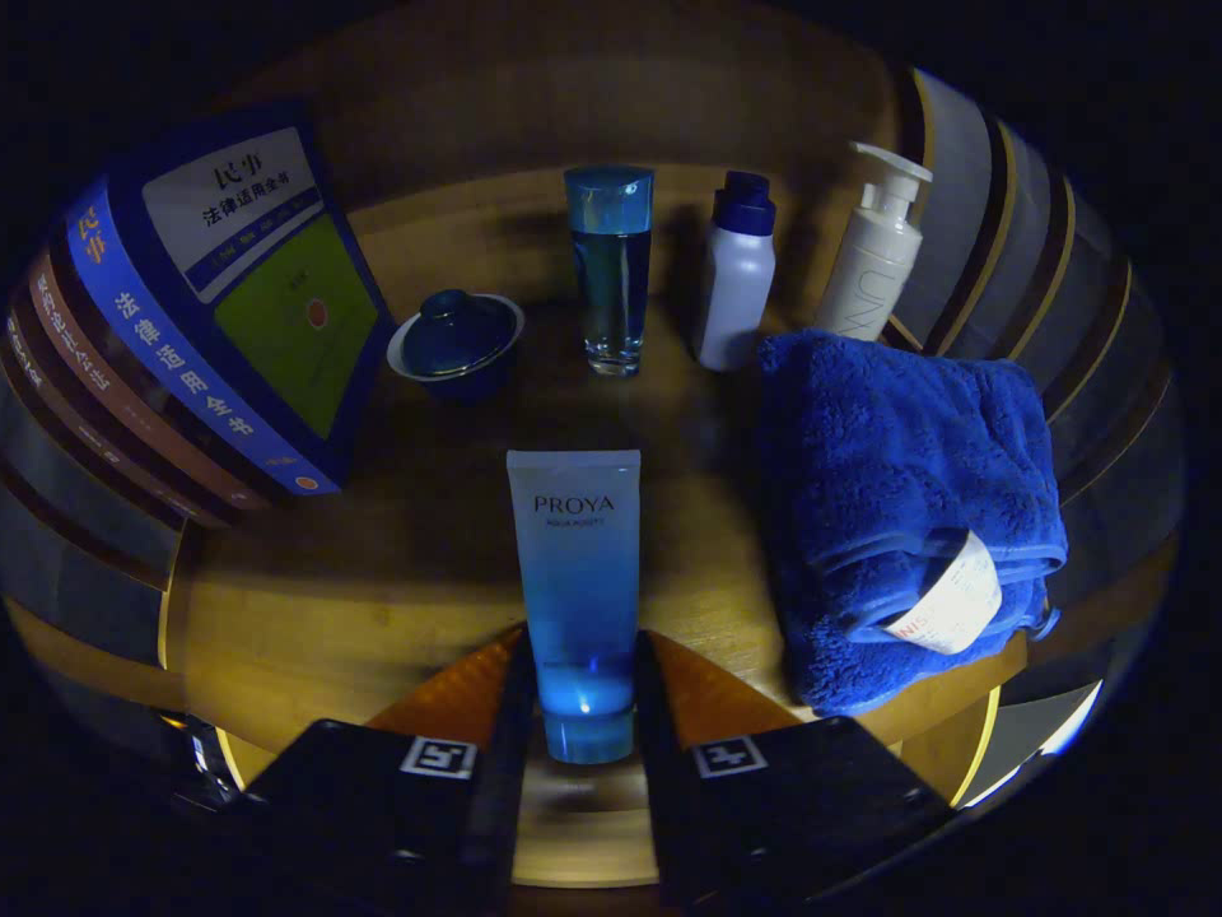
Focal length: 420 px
The estimated width of the blue tube is 3.3 centimetres.
From the camera's viewpoint, the closer of the blue tube and the countertop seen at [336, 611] is the blue tube.
